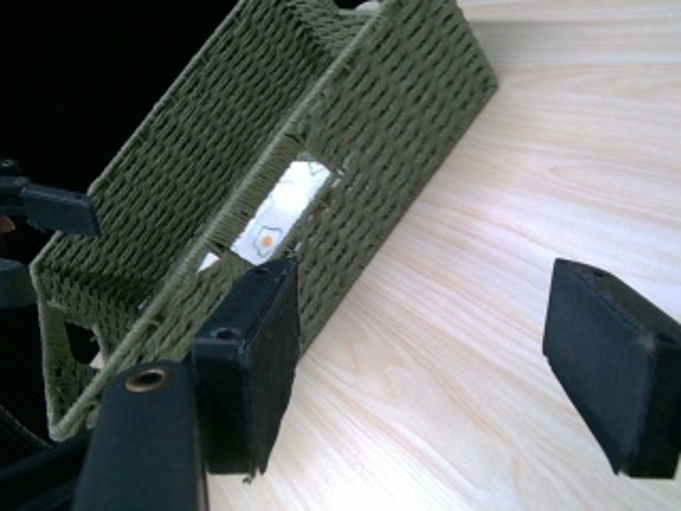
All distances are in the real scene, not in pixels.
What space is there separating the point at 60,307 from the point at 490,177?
0.38 m

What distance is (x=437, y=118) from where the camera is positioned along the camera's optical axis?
0.34m

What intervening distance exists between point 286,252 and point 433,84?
162 mm

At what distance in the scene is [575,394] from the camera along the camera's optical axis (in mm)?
85

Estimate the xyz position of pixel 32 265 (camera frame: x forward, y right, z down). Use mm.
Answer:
(469, -295, 9)

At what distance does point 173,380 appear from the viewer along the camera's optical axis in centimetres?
6.8

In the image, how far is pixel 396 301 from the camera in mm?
328

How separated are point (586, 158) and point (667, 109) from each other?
0.174 feet

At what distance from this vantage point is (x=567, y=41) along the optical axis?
1.128ft

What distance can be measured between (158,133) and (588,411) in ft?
1.62

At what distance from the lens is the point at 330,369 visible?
336 millimetres

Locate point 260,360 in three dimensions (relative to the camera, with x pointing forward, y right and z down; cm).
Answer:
(7.4, -1.2, 1.7)

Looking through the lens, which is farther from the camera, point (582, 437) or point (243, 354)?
point (582, 437)

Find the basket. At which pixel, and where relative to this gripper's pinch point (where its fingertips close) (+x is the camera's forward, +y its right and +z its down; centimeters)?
(354, 96), offset (19.4, -0.8, -11.1)

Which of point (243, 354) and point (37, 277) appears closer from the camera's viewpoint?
point (243, 354)

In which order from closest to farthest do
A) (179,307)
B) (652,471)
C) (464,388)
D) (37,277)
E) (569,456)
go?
(652,471)
(569,456)
(464,388)
(179,307)
(37,277)

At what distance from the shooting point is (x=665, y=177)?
0.814 ft

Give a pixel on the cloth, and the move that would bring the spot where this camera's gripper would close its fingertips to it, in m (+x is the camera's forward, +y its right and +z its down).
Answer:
[277, 213], offset (0.318, -0.074, -0.044)

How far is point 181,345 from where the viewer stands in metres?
0.30
